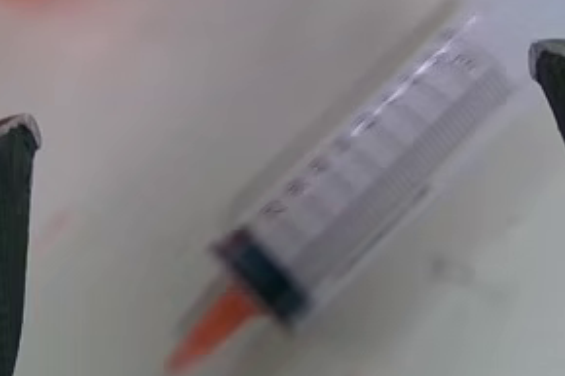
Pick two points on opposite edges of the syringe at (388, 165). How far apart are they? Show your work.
Real size ≈ 3.6 cm
Opposite edges: (341, 121), (428, 202)
Apparent size = √((428 - 341)² + (202 - 121)²) = 119 px
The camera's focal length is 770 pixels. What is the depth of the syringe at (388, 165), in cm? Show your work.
Depth = focal length × real size / apparent size = 770 × 3.6 / 119 = 23.3 cm
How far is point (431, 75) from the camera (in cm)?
24.1
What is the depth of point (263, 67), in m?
0.250
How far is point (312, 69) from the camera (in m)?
0.250
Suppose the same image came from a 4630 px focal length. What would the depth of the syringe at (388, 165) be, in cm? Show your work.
Depth = focal length × real size / apparent size = 4630 × 3.6 / 119 = 140.1 cm
